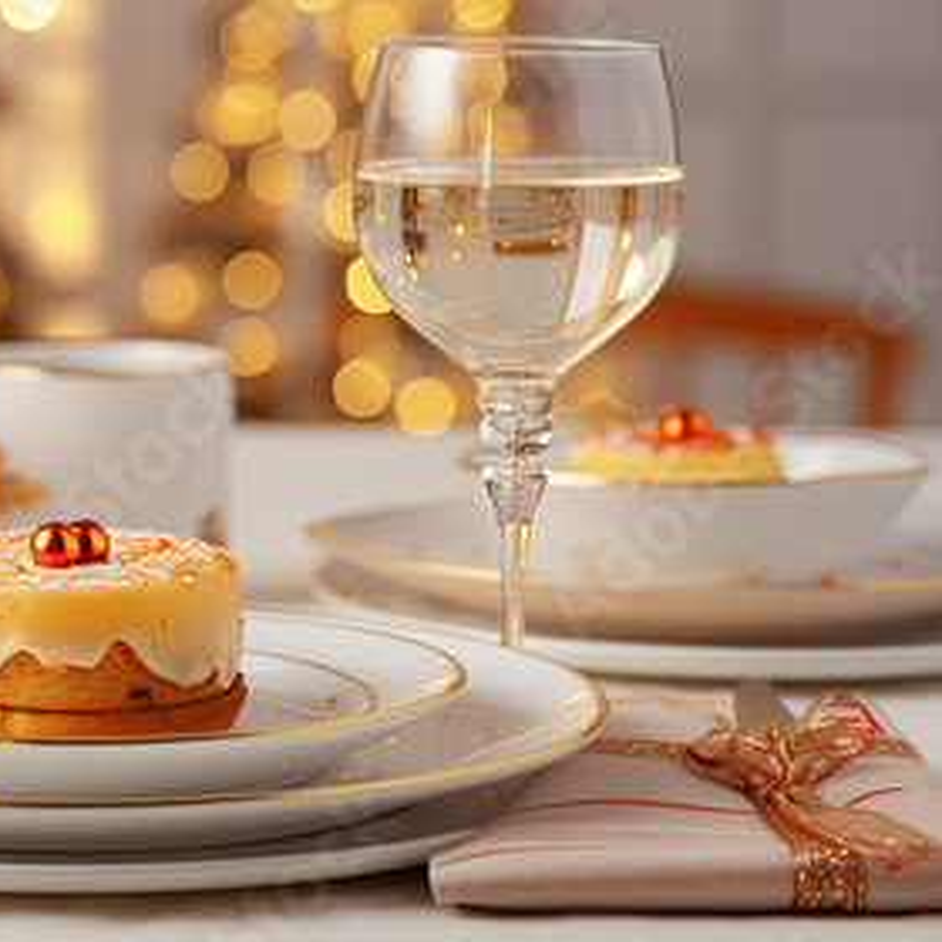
From the lens, the white bowl is about 1.026 metres away.
From one end to the other, the wine glass is roughly 0.177 metres.
From the lens, the stacked white plate at (x=65, y=805) is about 0.750 metres away.
